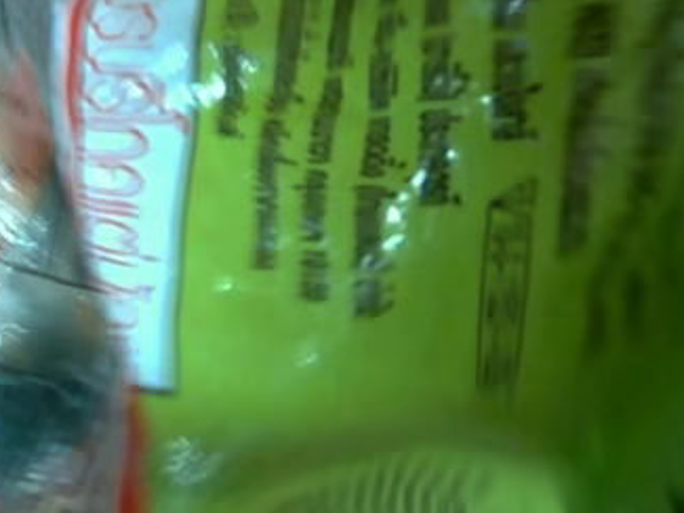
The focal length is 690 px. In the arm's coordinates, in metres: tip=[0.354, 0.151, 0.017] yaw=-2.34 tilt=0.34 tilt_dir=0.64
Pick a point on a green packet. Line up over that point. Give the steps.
Green packet: pixel (495, 112)
Going straight down, the gripper lands at: (292, 420)
Offset right in the image ~ 0.023 m
Offset up in the image ~ 0.048 m
Image right, in the arm's axes = (cos(yaw), sin(yaw)) = (cos(-2.34), sin(-2.34)) = (-0.696, -0.718)
Image up, in the arm's axes = (-sin(yaw), cos(yaw)) = (0.718, -0.696)
Move = offset right * image right + offset up * image up = 0.023 * (-0.696, -0.718) + 0.048 * (0.718, -0.696) = (0.018, -0.050) m
Target = tip + move = (0.354, 0.151) + (0.018, -0.050) = (0.372, 0.101) m
Distance to move = sqrt(0.018**2 + (-0.050)**2) = 0.053 m
Already lined up (within 0.02 m)? 0.053 >= 0.02, so no
